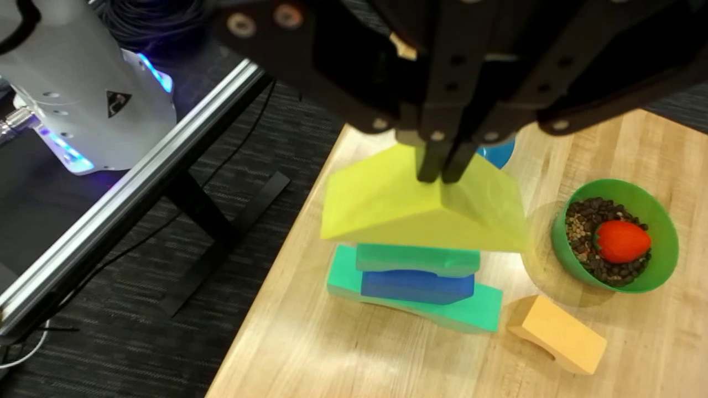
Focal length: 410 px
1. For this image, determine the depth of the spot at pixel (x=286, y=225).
4.4 ft
